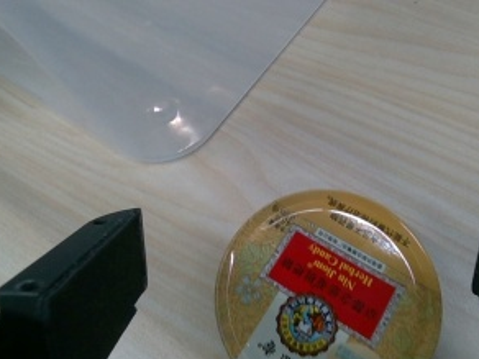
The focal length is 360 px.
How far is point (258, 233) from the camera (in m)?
0.119
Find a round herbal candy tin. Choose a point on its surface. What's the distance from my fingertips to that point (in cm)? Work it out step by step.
Where the fingertips would meet: at (301, 223), depth ≈ 11.2 cm
Round herbal candy tin: at (328, 289), depth ≈ 11.0 cm
Forward = object depth - fingertip depth = 11.0 - 11.2 = -0.2 cm
Right of the fingertips ≈ 0.8 cm
Down from the fingertips ≈ 2.0 cm
Distance = √(forward² + right² + down²) = √((-0.2)² + 0.8² + 2.0²) = 2.2 cm
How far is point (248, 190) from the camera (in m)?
0.151
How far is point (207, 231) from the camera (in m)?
0.145
